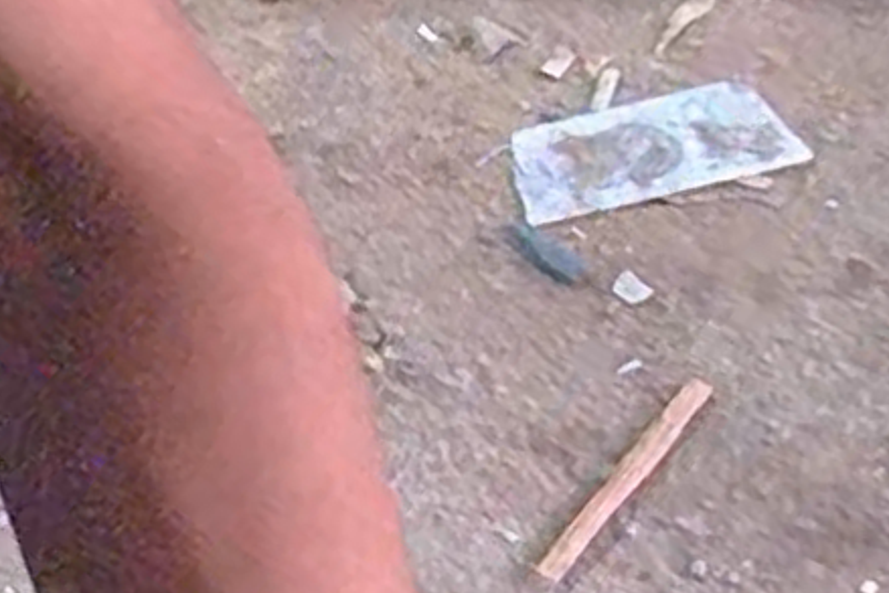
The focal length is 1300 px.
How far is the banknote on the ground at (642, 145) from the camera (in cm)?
62.2
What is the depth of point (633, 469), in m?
0.477
